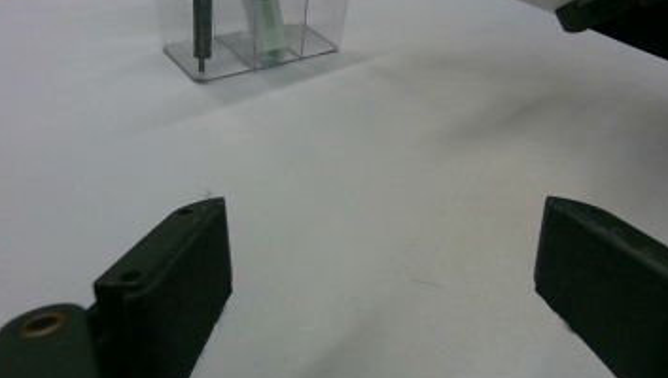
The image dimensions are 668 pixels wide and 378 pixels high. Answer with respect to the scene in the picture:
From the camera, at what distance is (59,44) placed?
28.8 centimetres

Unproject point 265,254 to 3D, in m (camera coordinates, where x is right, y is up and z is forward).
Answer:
(-0.030, -0.029, 0.183)

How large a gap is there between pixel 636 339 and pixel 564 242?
0.023 metres

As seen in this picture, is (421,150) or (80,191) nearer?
(80,191)

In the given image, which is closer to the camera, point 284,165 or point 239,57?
point 284,165

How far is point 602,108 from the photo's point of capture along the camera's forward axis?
0.337 meters

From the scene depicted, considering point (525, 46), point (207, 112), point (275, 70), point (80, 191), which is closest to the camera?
point (80, 191)

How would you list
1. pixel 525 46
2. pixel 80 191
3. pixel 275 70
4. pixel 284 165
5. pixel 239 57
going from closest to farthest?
pixel 80 191 → pixel 284 165 → pixel 239 57 → pixel 275 70 → pixel 525 46

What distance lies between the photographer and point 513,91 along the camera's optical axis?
0.336m

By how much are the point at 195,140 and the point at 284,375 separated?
141 millimetres

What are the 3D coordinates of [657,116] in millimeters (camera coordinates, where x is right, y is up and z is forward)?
(281, 63, 342)

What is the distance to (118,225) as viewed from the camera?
183 millimetres

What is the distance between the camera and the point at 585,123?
31.5cm

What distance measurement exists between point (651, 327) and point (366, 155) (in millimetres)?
186

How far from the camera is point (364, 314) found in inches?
6.61

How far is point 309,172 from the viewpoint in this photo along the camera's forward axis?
22.6 cm

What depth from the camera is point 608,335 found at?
0.076 metres

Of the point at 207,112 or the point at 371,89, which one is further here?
the point at 371,89

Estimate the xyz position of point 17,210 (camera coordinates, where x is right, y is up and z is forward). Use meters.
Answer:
(-0.136, -0.009, 0.182)

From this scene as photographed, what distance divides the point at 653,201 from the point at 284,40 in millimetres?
270

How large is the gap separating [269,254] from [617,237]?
0.137 meters

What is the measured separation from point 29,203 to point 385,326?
6.43 inches

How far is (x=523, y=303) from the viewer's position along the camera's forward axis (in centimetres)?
18.2
